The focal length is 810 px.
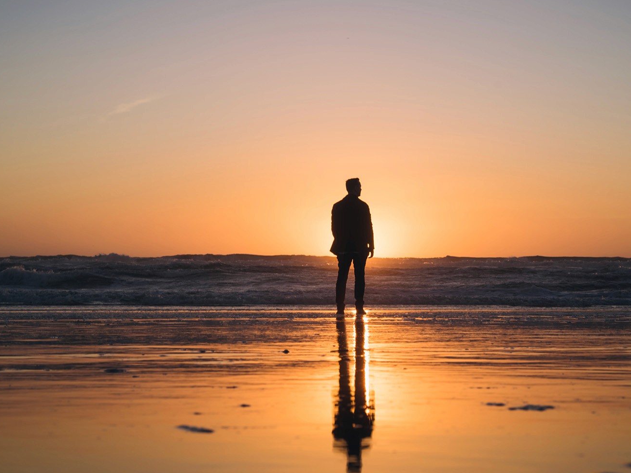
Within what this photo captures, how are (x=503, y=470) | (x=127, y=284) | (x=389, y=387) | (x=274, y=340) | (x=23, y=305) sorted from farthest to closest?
(x=127, y=284)
(x=23, y=305)
(x=274, y=340)
(x=389, y=387)
(x=503, y=470)

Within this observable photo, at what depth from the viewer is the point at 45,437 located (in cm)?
316

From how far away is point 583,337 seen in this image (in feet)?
26.4

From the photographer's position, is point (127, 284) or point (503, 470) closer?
point (503, 470)

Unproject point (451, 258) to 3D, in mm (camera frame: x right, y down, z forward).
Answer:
(9913, 1644, 59095)

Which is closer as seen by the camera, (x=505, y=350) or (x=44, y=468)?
(x=44, y=468)

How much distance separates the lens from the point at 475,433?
319cm

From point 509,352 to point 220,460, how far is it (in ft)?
13.9

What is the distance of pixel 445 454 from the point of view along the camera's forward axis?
2820mm

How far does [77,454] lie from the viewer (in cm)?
285

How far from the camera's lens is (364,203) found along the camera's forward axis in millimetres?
13095

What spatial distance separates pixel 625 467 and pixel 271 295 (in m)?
15.4

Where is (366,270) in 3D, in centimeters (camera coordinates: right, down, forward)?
(210, 139, 3316)

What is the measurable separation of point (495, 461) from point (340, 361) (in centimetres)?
310

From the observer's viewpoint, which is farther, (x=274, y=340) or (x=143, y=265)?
(x=143, y=265)

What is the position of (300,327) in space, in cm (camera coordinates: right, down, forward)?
(-18, 106, 955)

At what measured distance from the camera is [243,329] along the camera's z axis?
924 centimetres

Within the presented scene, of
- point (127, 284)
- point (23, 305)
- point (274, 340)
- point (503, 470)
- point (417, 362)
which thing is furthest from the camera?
point (127, 284)

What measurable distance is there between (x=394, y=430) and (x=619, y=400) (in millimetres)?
1409

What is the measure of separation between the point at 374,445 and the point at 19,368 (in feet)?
10.8

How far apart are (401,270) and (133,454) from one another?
28.5m

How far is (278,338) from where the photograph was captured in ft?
26.0

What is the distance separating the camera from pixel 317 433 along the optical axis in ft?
10.5
